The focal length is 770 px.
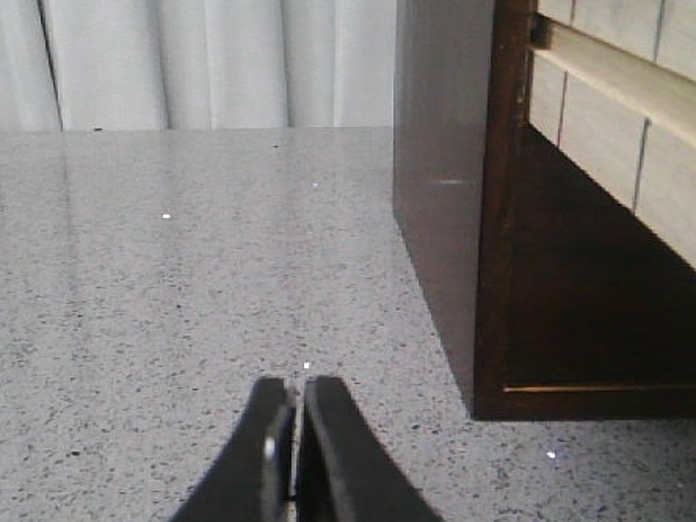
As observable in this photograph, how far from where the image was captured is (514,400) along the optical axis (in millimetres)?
303

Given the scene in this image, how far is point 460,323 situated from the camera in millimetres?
317

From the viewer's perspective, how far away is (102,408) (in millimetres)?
311

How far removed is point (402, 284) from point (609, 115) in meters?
0.231

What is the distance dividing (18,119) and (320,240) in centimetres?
43.2

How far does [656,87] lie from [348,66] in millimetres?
581

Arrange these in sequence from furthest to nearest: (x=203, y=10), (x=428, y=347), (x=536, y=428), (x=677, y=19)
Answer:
(x=203, y=10), (x=428, y=347), (x=536, y=428), (x=677, y=19)

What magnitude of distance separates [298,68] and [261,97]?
47 mm

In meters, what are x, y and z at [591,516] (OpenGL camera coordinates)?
(0.077, -0.081, -0.260)

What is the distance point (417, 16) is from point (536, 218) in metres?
0.173

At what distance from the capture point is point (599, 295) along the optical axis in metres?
0.289

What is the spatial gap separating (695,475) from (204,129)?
0.587 metres

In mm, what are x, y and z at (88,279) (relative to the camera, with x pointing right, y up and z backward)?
(-145, -11, -426)

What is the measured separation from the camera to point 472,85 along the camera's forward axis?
0.917 ft

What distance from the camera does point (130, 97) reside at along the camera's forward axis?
74.4 centimetres

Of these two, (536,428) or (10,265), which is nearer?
(536,428)

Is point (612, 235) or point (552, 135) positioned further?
point (612, 235)

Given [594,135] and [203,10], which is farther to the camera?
[203,10]

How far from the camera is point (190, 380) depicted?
1.089ft

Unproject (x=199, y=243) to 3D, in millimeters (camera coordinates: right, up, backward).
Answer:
(-92, 11, -476)

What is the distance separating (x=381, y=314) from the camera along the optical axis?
15.38 inches

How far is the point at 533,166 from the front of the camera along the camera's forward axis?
26.9cm

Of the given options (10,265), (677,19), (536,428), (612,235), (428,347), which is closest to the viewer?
(677,19)
